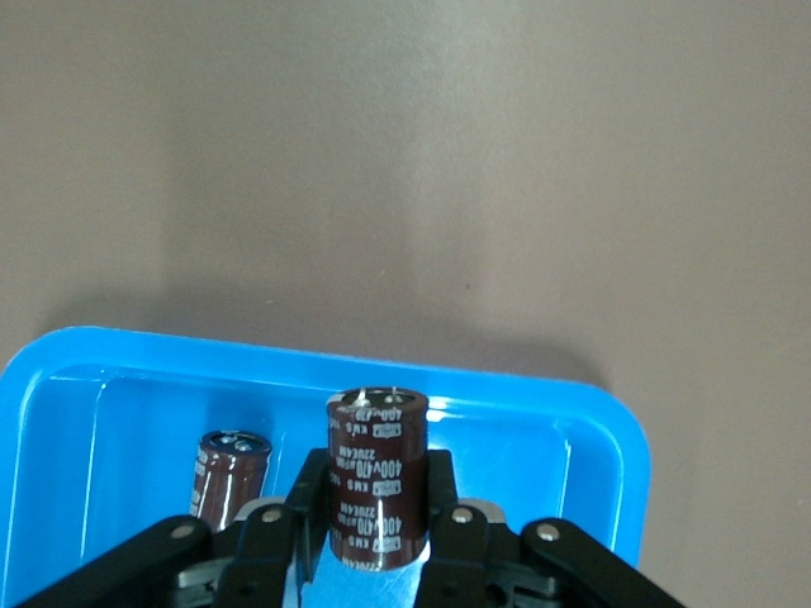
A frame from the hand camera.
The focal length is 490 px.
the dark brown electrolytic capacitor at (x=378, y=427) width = 27 mm
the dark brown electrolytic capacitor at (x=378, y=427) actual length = 50 mm
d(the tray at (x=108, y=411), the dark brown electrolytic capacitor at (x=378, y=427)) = 152 mm
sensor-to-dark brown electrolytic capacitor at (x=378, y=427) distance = 131 mm
